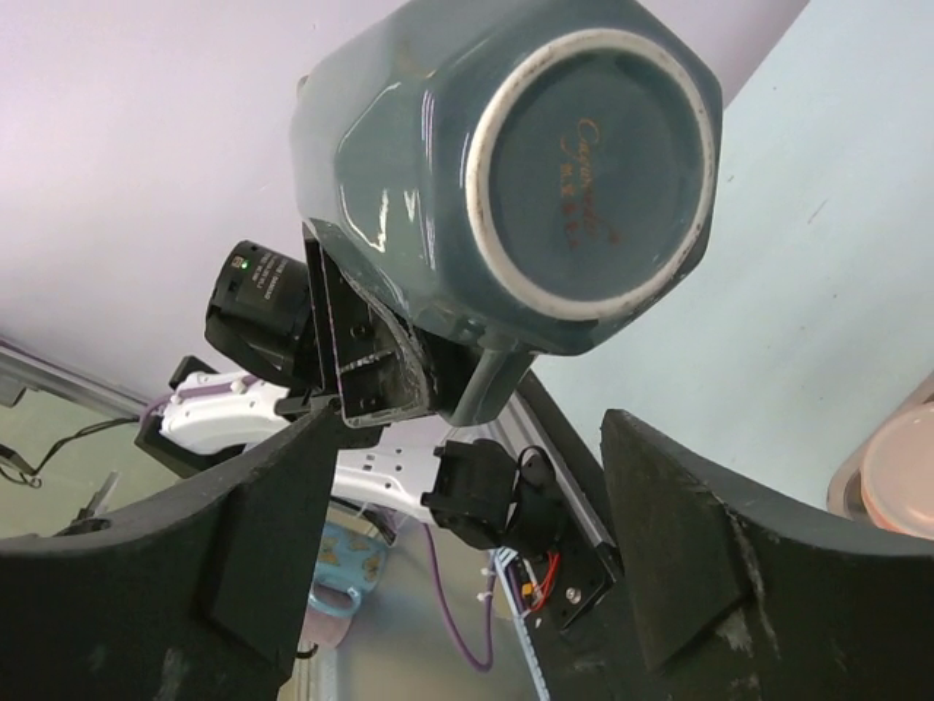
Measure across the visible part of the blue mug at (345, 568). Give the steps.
Physical span: about 11.6 cm
Opposite edges: (329, 613), (358, 534)
Apparent span = sqrt((358 - 329)^2 + (613 - 534)^2) = 84 px
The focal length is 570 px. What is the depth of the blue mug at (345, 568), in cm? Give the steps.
Depth = focal length * physical span / apparent span = 570 * 11.6 / 84 = 78.7 cm
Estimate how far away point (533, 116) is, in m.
0.100
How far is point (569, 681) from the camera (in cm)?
48.1
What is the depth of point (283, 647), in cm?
10.7
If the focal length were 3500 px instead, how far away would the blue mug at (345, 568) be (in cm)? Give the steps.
Depth = focal length * physical span / apparent span = 3500 * 11.6 / 84 = 483.3 cm
